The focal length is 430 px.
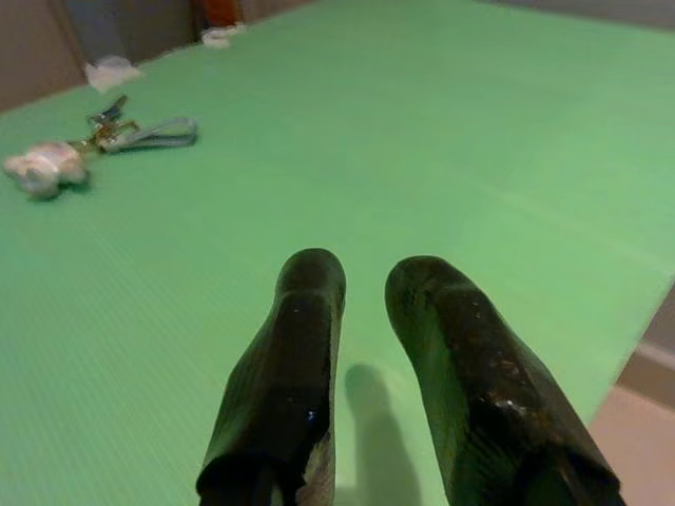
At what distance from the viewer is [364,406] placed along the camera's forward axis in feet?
0.473

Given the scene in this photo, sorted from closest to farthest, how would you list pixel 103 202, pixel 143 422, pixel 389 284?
1. pixel 389 284
2. pixel 143 422
3. pixel 103 202

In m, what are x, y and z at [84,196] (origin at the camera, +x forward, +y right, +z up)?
(0.243, -0.146, 0.031)

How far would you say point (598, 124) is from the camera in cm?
27.8

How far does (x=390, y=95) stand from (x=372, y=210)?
14.2cm

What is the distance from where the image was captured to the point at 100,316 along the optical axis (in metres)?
0.179

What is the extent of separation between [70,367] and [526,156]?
10.06 inches

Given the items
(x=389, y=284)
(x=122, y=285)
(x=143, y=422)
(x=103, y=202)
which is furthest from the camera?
(x=103, y=202)

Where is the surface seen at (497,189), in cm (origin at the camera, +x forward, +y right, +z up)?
(23.2, 8.7, 3.3)

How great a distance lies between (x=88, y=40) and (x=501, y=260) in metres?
1.074

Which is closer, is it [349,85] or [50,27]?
[349,85]

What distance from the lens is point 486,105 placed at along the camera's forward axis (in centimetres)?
30.5

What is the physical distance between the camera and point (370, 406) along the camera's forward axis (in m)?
0.144

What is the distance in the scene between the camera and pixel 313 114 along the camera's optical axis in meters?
0.304

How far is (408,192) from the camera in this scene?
9.15 inches

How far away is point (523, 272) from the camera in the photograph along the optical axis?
18.7 centimetres

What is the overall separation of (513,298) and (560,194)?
0.279 feet

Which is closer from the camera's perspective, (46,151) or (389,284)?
(389,284)

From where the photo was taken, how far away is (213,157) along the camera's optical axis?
10.44 inches

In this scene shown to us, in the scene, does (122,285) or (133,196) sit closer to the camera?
(122,285)

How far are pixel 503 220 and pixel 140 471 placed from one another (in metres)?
0.186

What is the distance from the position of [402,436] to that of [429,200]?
0.128 m

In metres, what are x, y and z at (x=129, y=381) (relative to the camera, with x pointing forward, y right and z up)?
(0.156, -0.077, -0.049)
